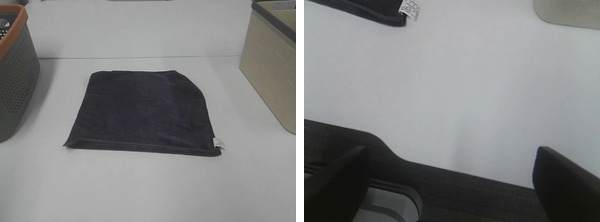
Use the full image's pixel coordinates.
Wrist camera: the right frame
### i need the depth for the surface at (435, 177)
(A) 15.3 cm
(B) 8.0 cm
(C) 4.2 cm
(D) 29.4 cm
D

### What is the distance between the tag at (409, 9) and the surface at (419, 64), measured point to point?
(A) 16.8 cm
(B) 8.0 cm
B

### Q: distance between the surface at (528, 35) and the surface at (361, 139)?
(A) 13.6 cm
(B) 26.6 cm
B

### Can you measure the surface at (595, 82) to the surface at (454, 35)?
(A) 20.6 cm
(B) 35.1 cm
A

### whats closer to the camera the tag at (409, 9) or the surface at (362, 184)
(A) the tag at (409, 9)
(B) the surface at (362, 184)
B

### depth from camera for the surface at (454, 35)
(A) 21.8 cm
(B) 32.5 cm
B

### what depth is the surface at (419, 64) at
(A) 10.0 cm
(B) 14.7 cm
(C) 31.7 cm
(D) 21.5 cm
C

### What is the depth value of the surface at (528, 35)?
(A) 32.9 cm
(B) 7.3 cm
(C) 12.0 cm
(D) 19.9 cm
A

